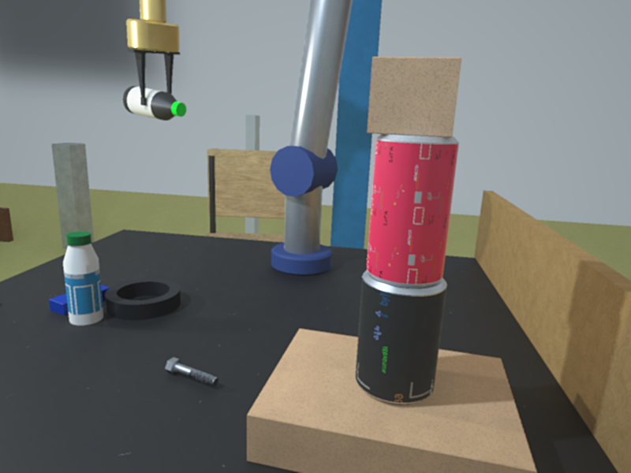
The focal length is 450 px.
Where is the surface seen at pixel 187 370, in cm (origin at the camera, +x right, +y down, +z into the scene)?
(-14.3, 15.0, 49.9)

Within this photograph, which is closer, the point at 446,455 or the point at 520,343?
the point at 446,455

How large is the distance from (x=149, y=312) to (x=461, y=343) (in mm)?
438

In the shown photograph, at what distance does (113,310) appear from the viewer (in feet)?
2.106

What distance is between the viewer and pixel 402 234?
1.167 feet

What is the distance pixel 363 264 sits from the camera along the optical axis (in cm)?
92.6

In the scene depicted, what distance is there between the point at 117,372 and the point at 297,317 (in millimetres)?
257

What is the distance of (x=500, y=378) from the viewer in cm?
44.5

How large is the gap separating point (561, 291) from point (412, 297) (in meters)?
0.277

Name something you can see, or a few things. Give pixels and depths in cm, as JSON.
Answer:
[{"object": "bottle", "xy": [82, 280], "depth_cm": 60.2}, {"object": "box", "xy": [413, 95], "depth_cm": 34.0}, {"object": "bolt", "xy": [191, 373], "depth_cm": 49.7}, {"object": "can", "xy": [398, 340], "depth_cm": 37.7}]

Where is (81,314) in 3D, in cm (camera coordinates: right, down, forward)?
(-31.9, 10.6, 61.3)

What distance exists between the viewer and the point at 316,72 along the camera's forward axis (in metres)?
0.763

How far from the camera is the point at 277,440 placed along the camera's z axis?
14.77 inches

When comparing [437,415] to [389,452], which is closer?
[389,452]

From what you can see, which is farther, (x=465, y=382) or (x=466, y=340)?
(x=466, y=340)

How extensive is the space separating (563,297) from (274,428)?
37.5 centimetres

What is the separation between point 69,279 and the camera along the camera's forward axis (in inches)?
23.64

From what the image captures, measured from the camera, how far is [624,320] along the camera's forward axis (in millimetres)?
403
